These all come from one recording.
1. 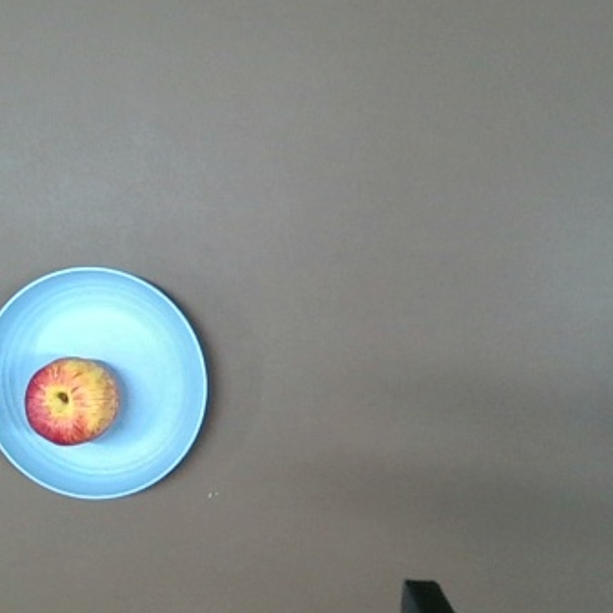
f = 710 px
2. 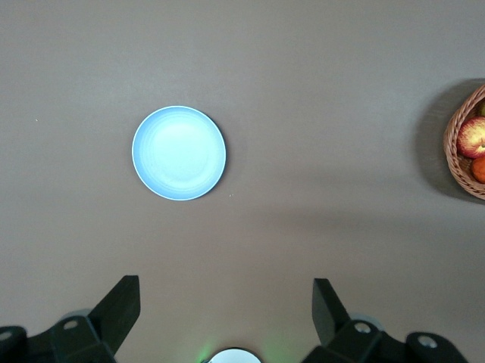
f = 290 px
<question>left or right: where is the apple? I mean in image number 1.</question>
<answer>left</answer>
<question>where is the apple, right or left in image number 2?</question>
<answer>right</answer>
